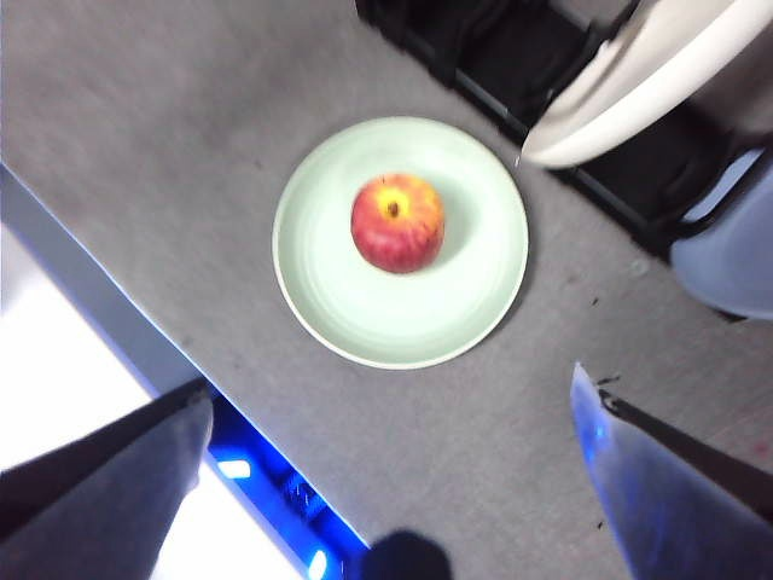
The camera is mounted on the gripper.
Right now, the apple seen at (397, 220) is 0.258 m from the gripper tips.
From the fingertips, the distance to the plate seen at (471, 291) comes to 0.306 m.
